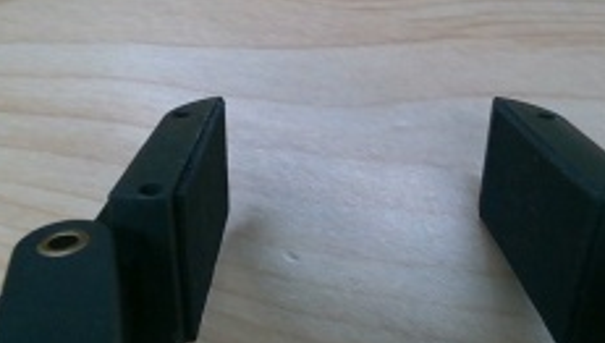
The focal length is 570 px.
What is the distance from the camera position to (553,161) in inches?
2.95

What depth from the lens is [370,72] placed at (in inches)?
5.02

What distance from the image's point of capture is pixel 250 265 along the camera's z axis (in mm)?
112

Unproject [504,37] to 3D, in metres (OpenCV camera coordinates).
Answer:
(0.046, -0.031, 0.128)

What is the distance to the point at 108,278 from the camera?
0.203 feet

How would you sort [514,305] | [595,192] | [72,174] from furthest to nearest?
[72,174], [514,305], [595,192]

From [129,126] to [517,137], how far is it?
3.27 inches

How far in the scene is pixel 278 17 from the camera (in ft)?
0.448

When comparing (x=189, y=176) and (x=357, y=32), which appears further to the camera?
(x=357, y=32)

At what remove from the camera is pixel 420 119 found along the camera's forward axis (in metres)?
0.121

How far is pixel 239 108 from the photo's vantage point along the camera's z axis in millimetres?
127

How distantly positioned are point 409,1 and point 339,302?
7.3 centimetres

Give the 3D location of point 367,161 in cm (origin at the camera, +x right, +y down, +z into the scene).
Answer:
(1.4, -0.2, 11.8)

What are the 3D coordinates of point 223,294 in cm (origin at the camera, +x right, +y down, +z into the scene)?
(-1.5, 2.3, 11.0)

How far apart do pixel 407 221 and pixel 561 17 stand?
0.063m

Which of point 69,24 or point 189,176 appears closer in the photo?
point 189,176

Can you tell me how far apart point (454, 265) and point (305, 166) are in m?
0.035

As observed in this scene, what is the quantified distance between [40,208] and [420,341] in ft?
0.265

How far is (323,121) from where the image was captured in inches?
4.85

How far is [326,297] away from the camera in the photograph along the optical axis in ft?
0.353

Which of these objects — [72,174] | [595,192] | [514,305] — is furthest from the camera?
[72,174]

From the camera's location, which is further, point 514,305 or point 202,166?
point 514,305
